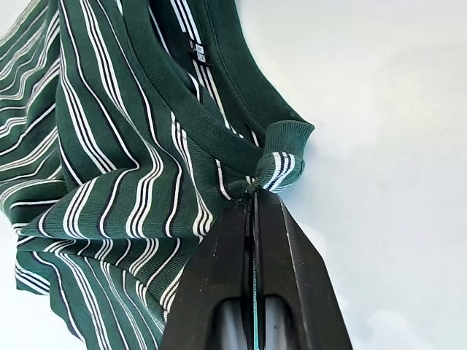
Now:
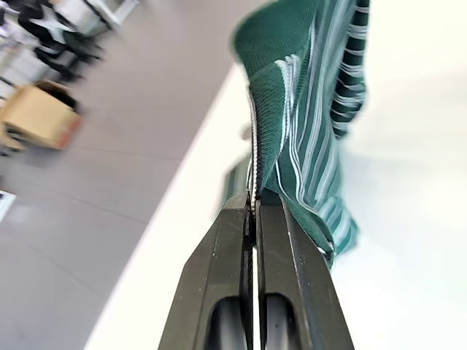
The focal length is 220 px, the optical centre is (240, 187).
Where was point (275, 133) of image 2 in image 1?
moved
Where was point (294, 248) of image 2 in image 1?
on the gripper
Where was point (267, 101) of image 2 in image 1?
moved
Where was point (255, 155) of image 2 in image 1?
moved
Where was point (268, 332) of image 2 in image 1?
on the gripper
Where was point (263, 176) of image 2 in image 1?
moved
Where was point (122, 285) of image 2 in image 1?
out of view
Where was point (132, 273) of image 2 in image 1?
out of view
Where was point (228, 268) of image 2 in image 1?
on the gripper
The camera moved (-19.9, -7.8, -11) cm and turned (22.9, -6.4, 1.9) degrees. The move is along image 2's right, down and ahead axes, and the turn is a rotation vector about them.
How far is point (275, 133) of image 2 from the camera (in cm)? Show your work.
In image 1: it moved, so can't triangulate
Depth ≈ 8.6 cm
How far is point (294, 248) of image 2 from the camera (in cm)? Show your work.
In image 1: it moves with the camera, so can't triangulate
Depth ≈ 6.2 cm
